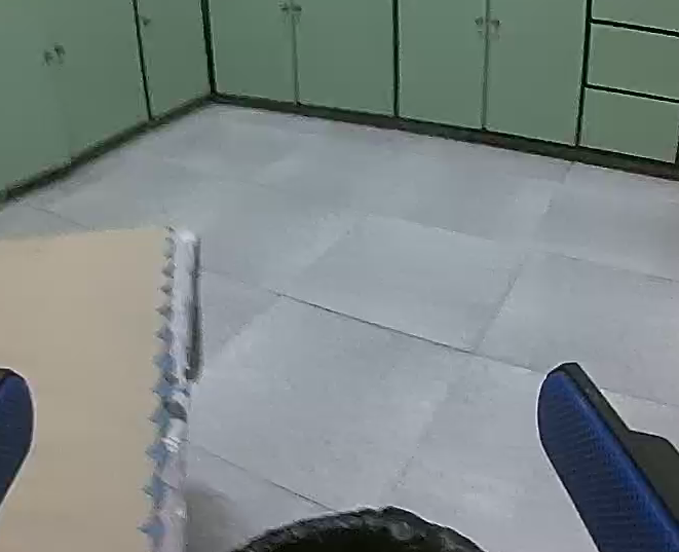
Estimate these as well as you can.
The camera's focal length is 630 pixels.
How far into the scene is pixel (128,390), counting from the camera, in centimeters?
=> Around 50.9 centimeters
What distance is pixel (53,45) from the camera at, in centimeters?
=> Around 193.3 centimeters
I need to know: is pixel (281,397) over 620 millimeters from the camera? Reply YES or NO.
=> YES
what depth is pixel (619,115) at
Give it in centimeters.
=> Around 197.9 centimeters
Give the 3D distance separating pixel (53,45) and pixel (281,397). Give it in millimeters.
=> Around 1528 millimeters
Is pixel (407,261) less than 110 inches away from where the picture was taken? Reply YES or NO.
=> YES
